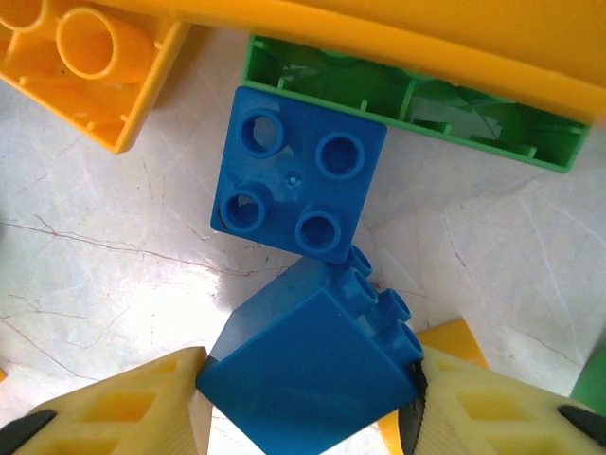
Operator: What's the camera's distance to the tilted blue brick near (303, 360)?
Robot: 7.6 centimetres.
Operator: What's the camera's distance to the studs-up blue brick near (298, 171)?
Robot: 7.7 centimetres.
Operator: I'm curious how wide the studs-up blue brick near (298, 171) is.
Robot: Somewhere near 3.1 centimetres.
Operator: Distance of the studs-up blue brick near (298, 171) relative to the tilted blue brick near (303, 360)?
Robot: Somewhere around 3.9 centimetres.
